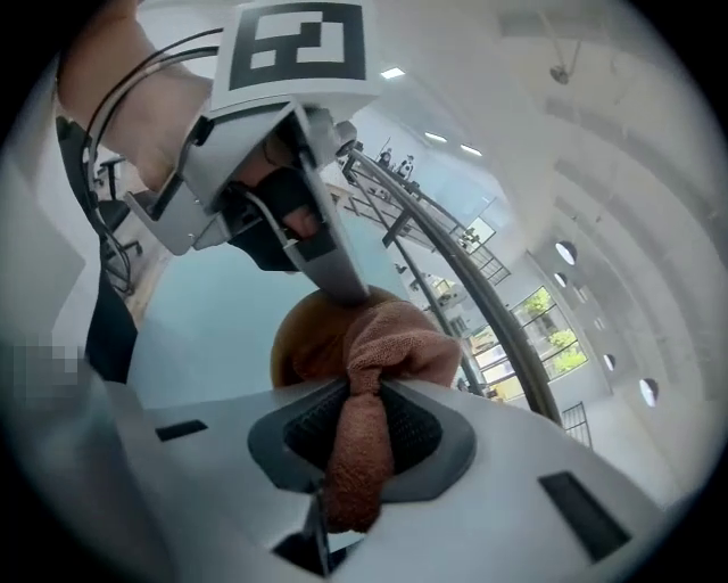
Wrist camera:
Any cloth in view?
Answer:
yes
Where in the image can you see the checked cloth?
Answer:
I'd need a view that shows the checked cloth, and this one doesn't.
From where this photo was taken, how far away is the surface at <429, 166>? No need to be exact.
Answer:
It's about 4788 mm away.
